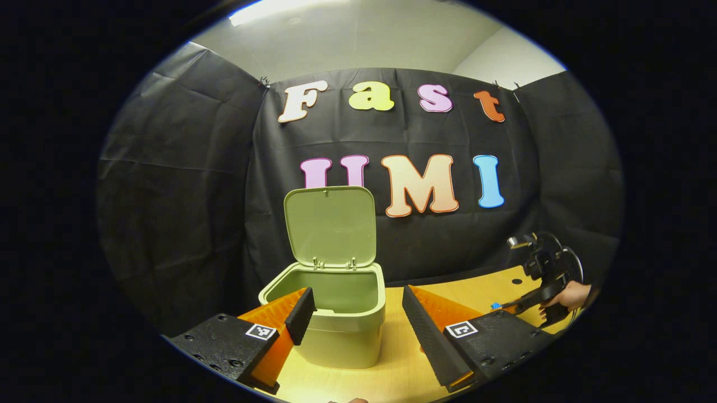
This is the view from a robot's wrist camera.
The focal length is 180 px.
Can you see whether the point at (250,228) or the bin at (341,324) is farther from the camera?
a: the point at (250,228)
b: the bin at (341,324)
a
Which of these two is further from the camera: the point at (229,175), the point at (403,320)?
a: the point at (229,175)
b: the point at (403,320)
a
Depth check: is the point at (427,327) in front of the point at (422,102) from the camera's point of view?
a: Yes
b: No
a
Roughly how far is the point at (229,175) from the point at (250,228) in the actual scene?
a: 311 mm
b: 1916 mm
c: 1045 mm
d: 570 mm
a
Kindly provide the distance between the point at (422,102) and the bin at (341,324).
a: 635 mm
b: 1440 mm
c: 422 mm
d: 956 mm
d
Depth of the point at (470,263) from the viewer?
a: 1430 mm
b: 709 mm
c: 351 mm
b
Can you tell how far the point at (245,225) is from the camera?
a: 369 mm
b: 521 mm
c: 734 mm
c
